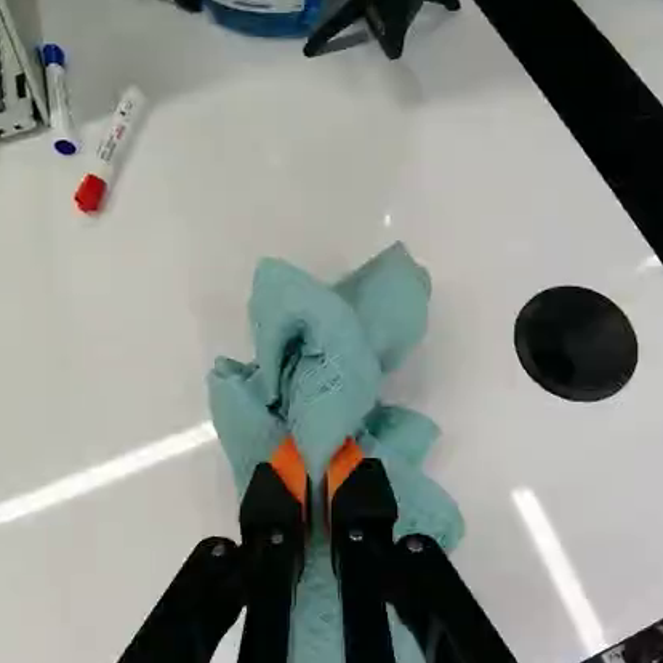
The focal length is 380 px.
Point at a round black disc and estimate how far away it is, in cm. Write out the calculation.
Position in the image: (575, 345)
Endpoints: (532, 299), (620, 388)
Apparent size = √((620 - 532)² + (388 - 299)²) = 125 px
Real size ≈ 9.0 cm
Depth = focal length · real size / apparent size = 380 · 9.0 / 125 = 27.4 cm
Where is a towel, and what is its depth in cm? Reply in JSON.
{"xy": [335, 357], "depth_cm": 15.2}
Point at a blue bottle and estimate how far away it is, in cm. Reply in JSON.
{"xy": [265, 5], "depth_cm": 32.9}
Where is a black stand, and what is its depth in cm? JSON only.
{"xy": [383, 13], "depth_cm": 27.8}
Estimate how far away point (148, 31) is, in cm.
36.5
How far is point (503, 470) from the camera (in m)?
0.267
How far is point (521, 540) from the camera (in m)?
0.257
